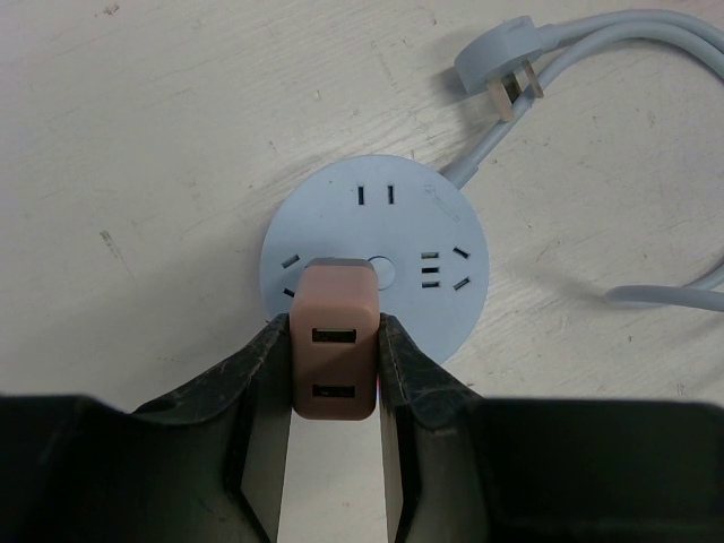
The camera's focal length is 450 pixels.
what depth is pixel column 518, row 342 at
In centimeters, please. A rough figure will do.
The distance between the lens and pixel column 518, row 342 is 23 cm.
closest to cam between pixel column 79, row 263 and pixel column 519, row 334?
Of pixel column 79, row 263 and pixel column 519, row 334, nearest the camera position is pixel column 79, row 263.
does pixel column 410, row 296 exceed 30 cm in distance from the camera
no
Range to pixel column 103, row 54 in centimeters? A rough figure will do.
The distance from the camera to pixel column 103, row 54 is 19 cm.
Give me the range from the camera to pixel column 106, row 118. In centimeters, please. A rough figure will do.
Seen from the camera, pixel column 106, row 118 lies at a depth of 20 cm.
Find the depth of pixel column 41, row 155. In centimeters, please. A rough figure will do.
Measured from the camera, pixel column 41, row 155 is 19 cm away.
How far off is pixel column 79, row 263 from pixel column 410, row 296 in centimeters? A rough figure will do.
Measured point to point, pixel column 410, row 296 and pixel column 79, row 263 are 15 cm apart.
